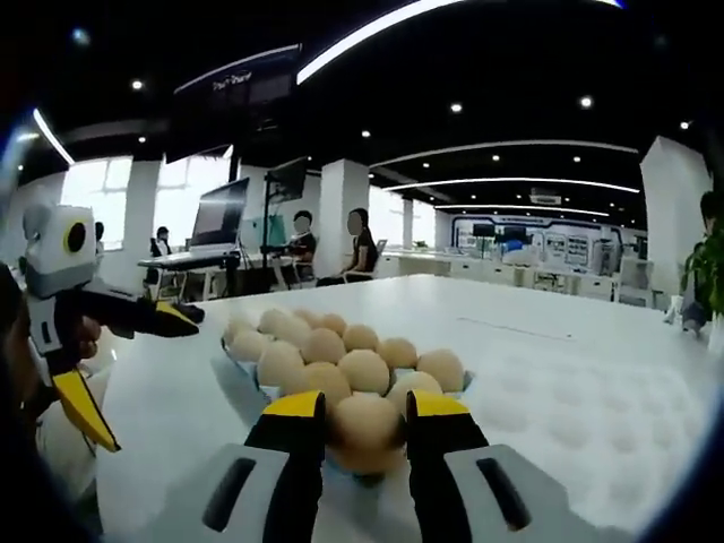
Depth of pixel 177,223 from the viewer? Use m. Answer in JSON. Answer: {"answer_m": 3.17}
I want to know how far pixel 439,148 is from the camera. Use m. Answer in JSON. Answer: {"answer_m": 3.67}
Using depth, how far is pixel 361,224 from pixel 220,248? Use m. Answer in JSON. Answer: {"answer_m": 1.83}
i need the depth for pixel 220,248
Use m. Answer in JSON. Answer: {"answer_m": 0.65}
Pixel 475,248 is how far from the camera? Use m. Answer in JSON. Answer: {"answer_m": 5.44}
